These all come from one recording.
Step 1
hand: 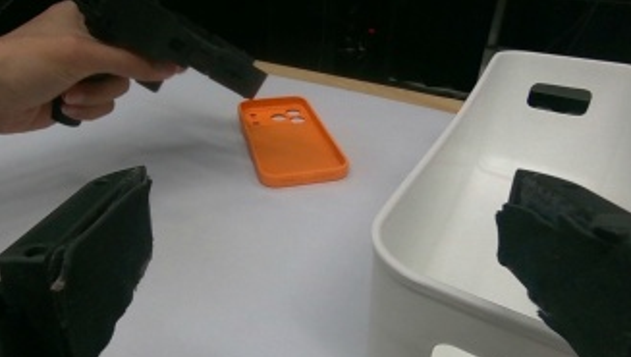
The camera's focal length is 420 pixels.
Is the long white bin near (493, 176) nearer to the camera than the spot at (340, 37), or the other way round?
The long white bin near (493, 176) is in front.
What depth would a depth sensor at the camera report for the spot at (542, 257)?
85 millimetres from the camera.
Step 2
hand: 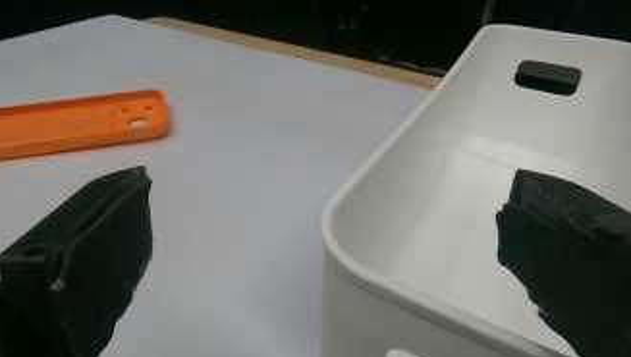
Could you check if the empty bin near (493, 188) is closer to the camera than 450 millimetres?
Yep
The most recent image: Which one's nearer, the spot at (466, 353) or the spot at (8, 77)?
The spot at (466, 353) is nearer.
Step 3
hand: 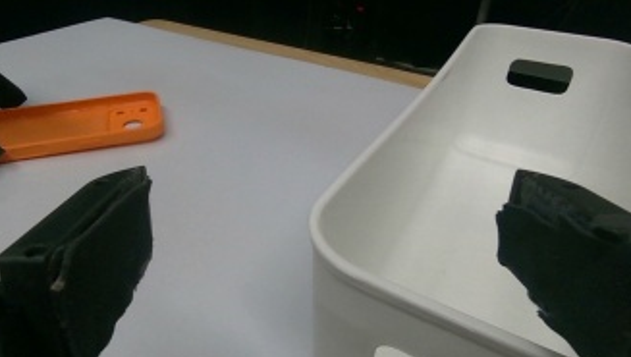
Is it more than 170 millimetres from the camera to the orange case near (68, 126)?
Yep
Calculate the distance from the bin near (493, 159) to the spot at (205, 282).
About 233 millimetres apart.
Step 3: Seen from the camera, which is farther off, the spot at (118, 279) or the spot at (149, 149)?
The spot at (149, 149).
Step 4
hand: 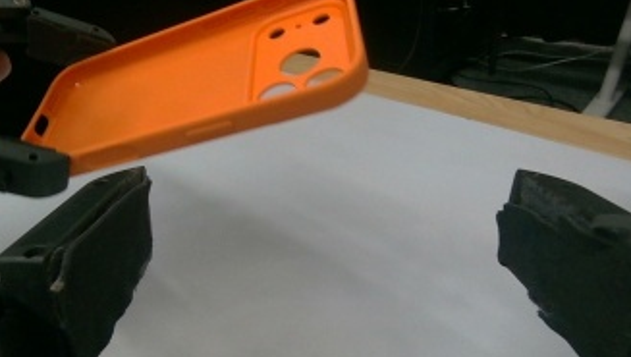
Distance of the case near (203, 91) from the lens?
I'd estimate 180 millimetres.
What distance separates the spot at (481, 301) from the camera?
Close to 267 millimetres.
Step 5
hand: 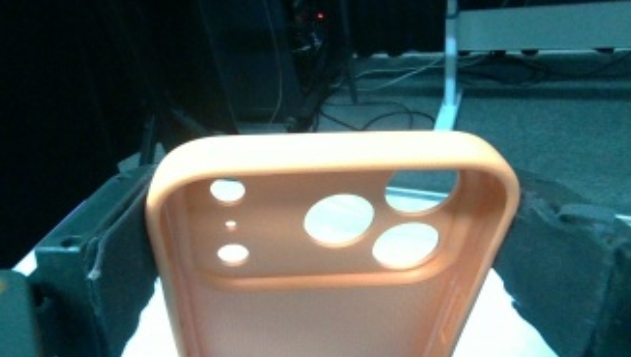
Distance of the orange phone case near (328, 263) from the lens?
The orange phone case near (328, 263) sits about 98 millimetres away.
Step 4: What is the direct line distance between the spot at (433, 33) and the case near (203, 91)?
Just about 1516 millimetres.
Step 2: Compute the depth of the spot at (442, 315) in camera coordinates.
Depth: 92 millimetres.
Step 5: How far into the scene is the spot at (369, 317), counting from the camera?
That's 110 millimetres.
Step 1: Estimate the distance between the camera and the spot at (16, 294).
Roughly 60 millimetres from the viewpoint.
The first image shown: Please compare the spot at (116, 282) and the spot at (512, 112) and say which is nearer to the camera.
It's the spot at (116, 282).
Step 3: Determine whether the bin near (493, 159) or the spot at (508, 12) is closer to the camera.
Pretty sure it's the bin near (493, 159).
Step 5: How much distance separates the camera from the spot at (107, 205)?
It's roughly 75 millimetres from the lens.
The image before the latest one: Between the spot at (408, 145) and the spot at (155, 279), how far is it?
Approximately 251 millimetres.
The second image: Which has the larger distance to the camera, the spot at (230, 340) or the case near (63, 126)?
Looks like the case near (63, 126).
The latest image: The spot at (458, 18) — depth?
1501 millimetres from the camera.
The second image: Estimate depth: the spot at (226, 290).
The depth is 215 millimetres.
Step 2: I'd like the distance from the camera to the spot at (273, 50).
It's about 582 millimetres away.
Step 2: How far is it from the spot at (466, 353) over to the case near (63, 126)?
Roughly 353 millimetres in a straight line.
